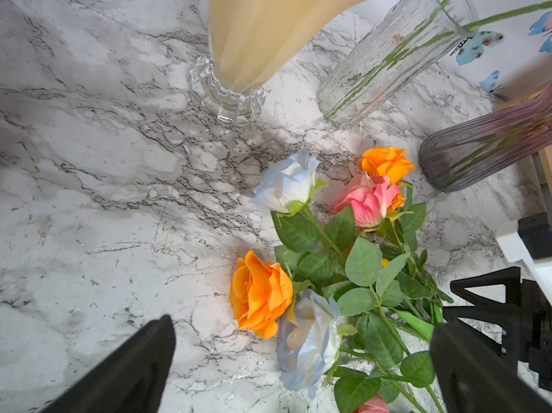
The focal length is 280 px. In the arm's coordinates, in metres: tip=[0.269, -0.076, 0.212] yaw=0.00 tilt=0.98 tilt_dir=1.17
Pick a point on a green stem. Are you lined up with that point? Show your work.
Green stem: at (431, 396)
Going straight down, the gripper lands at: (195, 315)
Offset right in the picture ≈ 0.273 m
Offset up in the picture ≈ -0.087 m
Picture right, in the arm's axes = (cos(yaw), sin(yaw)) = (cos(0.00), sin(0.00)) = (1.000, 0.000)
Picture up, in the arm's axes = (-sin(yaw), cos(yaw)) = (0.000, 1.000)
Move = offset right * picture right + offset up * picture up = 0.273 * (1.000, 0.000) + (-0.087) * (0.000, 1.000) = (0.273, -0.087) m
New position = tip + move = (0.269, -0.076) + (0.273, -0.087) = (0.542, -0.163) m
Length of the move = sqrt(0.273^2 + (-0.087)^2) = 0.287 m
Lined up (within 0.02 m)? 0.287 >= 0.02, so no
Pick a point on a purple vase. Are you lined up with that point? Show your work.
Purple vase: at (470, 150)
Going straight down, the gripper lands at: (195, 315)
Offset right in the picture ≈ 0.340 m
Offset up in the picture ≈ 0.200 m
Picture right, in the arm's axes = (cos(yaw), sin(yaw)) = (cos(0.00), sin(0.00)) = (1.000, 0.000)
Picture up, in the arm's axes = (-sin(yaw), cos(yaw)) = (0.000, 1.000)
Move = offset right * picture right + offset up * picture up = 0.340 * (1.000, 0.000) + 0.200 * (0.000, 1.000) = (0.340, 0.200) m
New position = tip + move = (0.269, -0.076) + (0.340, 0.200) = (0.609, 0.124) m
Length of the move = sqrt(0.340^2 + 0.200^2) = 0.394 m
Lined up (within 0.02 m)? 0.394 >= 0.02, so no
